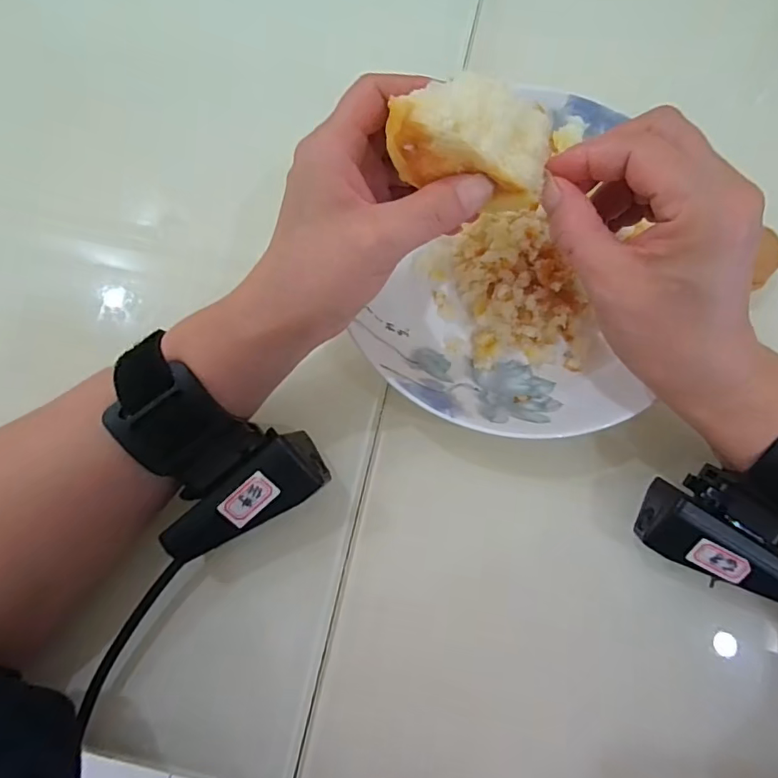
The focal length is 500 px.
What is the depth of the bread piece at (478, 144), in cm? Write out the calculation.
Edge pixels: (385, 144), (550, 144)
True size ≈ 6.3 cm
Apparent size = 550 - 385 = 165 px
Depth = focal length · true size / apparent size = 500 · 6.3 / 165 = 19.1 cm
